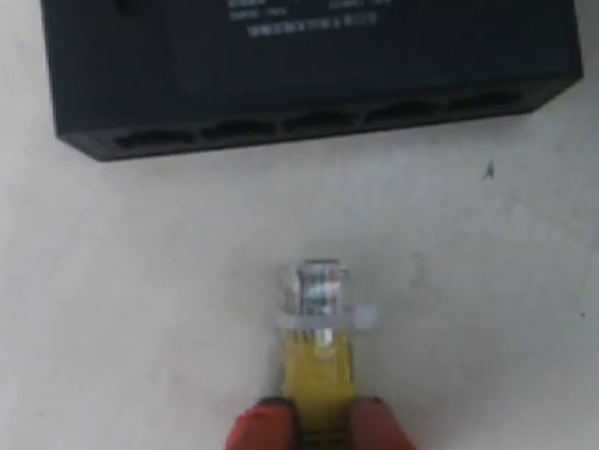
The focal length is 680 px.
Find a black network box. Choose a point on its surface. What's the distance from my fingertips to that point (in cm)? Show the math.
Where the fingertips would meet: pixel (324, 448), depth ≈ 12.0 cm
Black network box: pixel (176, 56), depth ≈ 10.2 cm
Forward = object depth − fingertip depth = 10.2 − 12.0 = -1.8 cm
Right of the fingertips ≈ -2.2 cm
Down from the fingertips ≈ -6.3 cm
Distance = √(forward² + right² + down²) = √((-1.8)² + (-2.2)² + (-6.3)²) = 6.9 cm
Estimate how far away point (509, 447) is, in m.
0.127
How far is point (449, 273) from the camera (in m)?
0.127
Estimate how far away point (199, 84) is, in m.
0.102
